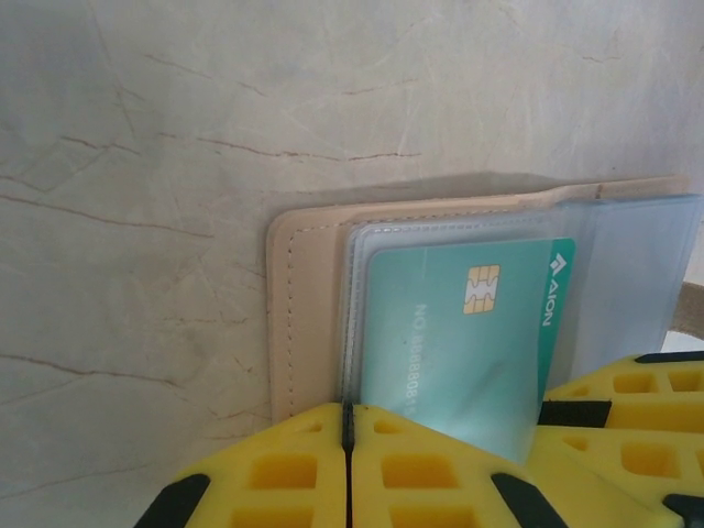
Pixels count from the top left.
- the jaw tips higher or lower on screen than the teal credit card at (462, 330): lower
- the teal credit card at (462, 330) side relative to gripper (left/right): right
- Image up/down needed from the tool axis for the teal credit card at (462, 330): up
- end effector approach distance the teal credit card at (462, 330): 1.4 cm
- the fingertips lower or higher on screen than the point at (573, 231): lower
